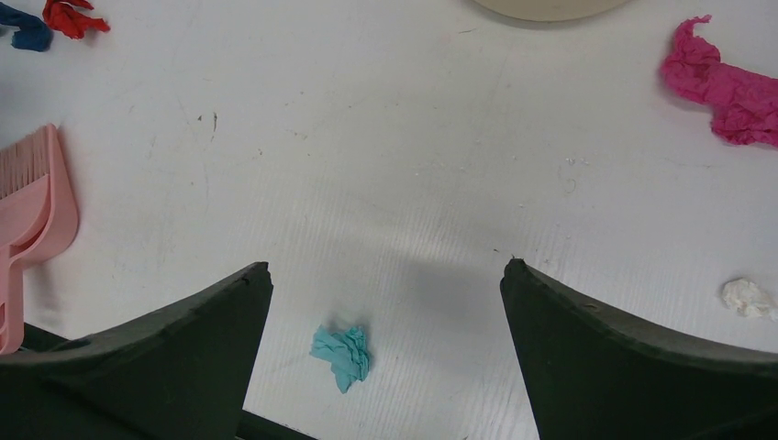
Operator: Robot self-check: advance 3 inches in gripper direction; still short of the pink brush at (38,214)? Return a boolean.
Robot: true
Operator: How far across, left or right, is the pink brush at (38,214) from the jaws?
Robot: left: 0.317 metres
